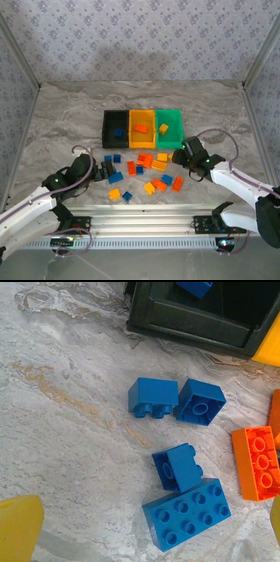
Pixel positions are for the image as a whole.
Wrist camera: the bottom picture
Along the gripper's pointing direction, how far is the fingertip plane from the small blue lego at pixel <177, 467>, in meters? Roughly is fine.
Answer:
0.06 m
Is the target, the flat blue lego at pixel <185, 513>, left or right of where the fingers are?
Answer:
right
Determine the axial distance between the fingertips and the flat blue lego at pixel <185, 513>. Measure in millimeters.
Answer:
56 mm
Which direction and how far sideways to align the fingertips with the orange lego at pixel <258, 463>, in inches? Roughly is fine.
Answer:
right by 4 in
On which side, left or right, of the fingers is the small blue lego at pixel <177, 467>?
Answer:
right
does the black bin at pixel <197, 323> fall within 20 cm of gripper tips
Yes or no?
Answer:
yes
